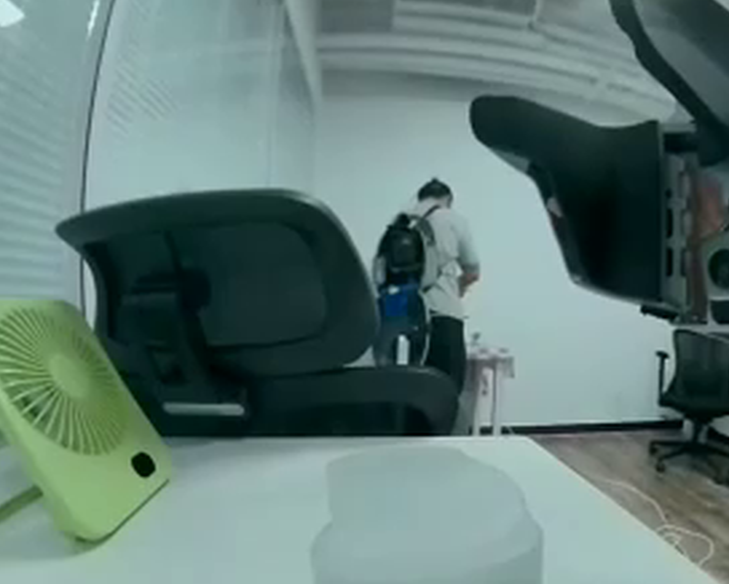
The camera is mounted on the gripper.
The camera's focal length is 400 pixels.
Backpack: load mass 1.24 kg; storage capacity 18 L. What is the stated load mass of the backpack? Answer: The stated load mass of the backpack is 1.24 kg.
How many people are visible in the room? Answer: One person is visible in the room.
Which is the far one, the lime-green plastic fan at pixel [62, 421] or the spot at [596, 451]? Tell me briefly. Answer: The more distant is the spot at [596, 451].
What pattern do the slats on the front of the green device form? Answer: The slats form a radial pattern that spreads outward from a round centre.
The spot at [237, 579] — depth? Tell me briefly. Answer: That's 6.4 inches.
I'd like to know the distance between the spot at [202, 373] and the spot at [657, 237]. Tell me briefly. Answer: Roughly 14.3 inches in a straight line.
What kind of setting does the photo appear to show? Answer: The photo appears to show an office room with pale walls.
